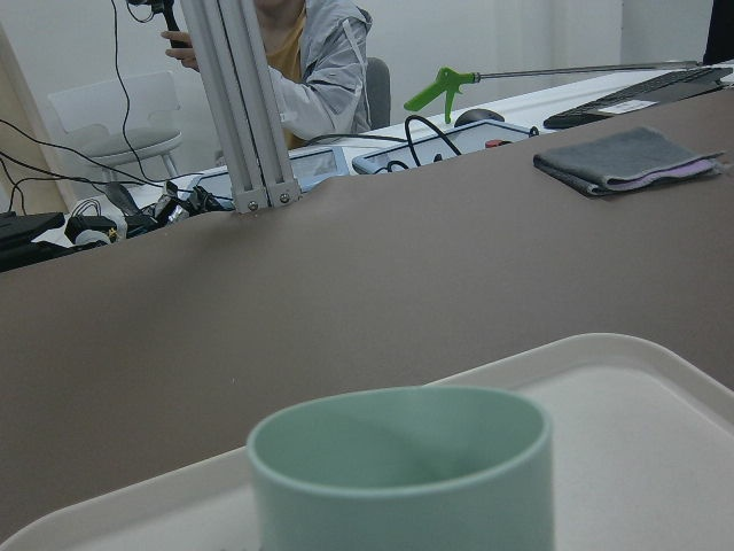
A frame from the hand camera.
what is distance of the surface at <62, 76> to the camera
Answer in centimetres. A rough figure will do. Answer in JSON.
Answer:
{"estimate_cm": 207}
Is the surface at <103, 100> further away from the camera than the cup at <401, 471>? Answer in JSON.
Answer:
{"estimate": true}
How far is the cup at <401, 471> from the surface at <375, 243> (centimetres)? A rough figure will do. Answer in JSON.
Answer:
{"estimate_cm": 27}
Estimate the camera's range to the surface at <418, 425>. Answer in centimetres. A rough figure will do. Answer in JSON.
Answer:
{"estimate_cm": 19}
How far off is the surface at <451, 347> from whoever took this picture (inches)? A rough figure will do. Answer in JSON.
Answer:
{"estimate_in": 12}
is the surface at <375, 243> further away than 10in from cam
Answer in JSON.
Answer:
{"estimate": true}
